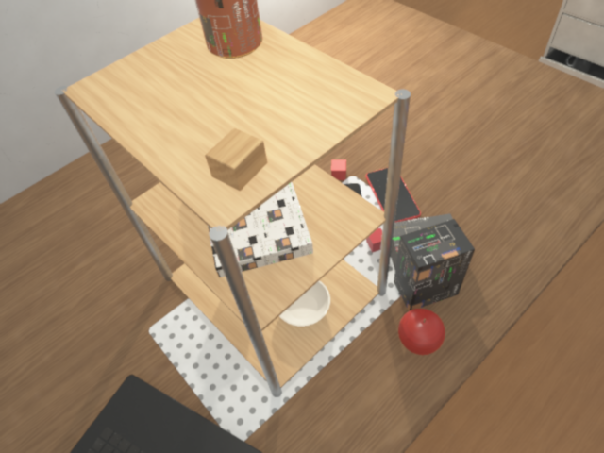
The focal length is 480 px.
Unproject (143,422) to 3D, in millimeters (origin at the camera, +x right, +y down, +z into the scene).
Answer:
(-257, 318, 780)

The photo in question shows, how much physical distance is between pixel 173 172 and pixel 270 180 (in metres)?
0.104

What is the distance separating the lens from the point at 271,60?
0.602m

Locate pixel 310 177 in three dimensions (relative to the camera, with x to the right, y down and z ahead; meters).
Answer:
(0.015, -0.079, 0.780)

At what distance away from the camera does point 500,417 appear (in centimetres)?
142.4

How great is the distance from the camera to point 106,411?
79.6cm

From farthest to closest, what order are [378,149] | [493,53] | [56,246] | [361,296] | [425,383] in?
1. [493,53]
2. [378,149]
3. [56,246]
4. [361,296]
5. [425,383]

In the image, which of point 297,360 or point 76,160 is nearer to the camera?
point 297,360

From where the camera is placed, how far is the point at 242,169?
0.459 meters

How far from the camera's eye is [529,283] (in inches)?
35.01

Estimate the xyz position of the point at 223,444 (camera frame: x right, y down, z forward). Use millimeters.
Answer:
(-123, 340, 751)

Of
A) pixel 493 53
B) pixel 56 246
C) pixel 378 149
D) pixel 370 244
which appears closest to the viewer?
pixel 370 244

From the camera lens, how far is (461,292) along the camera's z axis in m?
0.890

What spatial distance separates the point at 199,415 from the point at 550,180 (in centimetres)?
84.8

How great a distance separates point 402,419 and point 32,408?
2.043ft

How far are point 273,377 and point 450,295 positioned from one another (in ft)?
1.192

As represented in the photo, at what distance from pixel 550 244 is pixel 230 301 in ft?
2.130

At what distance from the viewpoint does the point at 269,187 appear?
0.474 metres

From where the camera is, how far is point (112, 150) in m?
1.201

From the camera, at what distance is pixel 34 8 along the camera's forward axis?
3.097 feet

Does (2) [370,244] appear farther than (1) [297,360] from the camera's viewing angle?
Yes

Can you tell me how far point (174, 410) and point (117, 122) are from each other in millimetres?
482
